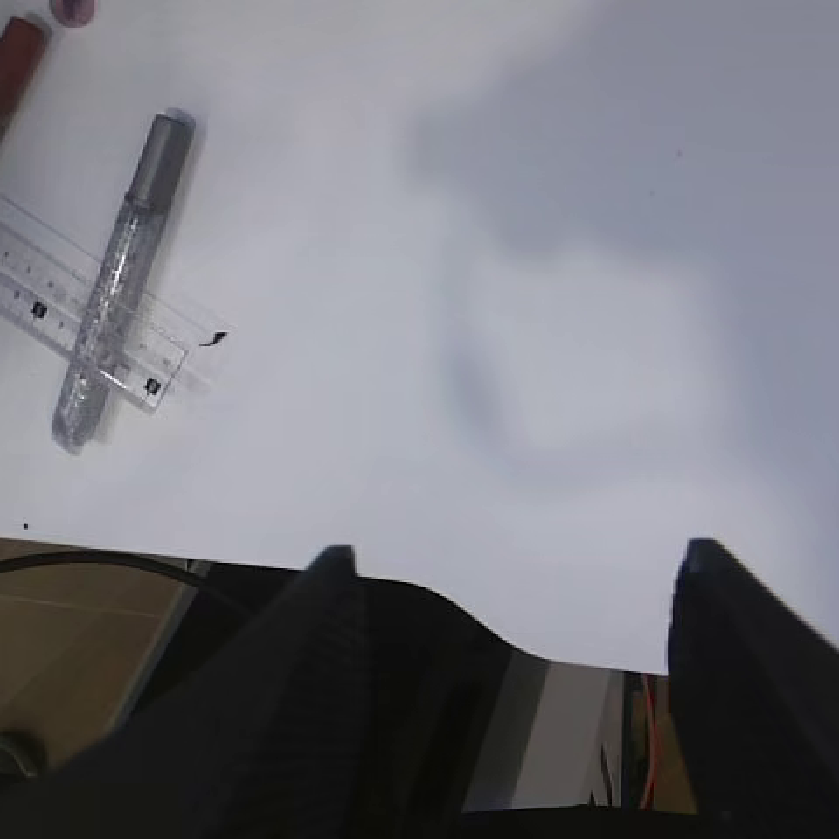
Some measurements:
- how big is the glue pen at column 123, row 275 lengthwise
(in cm) Round it. Number only.
= 13
- Camera-to-ruler at column 18, row 266 range, in cm? Round it. Number only.
= 32
